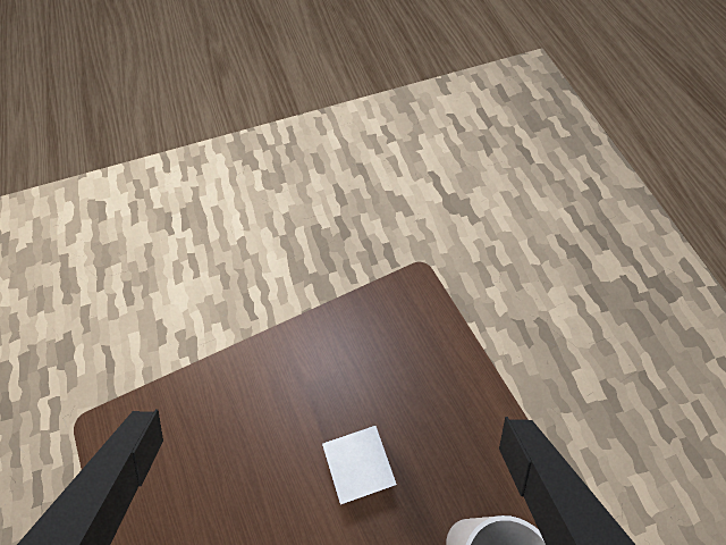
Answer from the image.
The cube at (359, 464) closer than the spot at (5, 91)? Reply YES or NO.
YES

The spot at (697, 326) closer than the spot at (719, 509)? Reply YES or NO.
NO

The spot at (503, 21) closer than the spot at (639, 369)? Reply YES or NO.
NO

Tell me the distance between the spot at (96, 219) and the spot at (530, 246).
21.5 inches

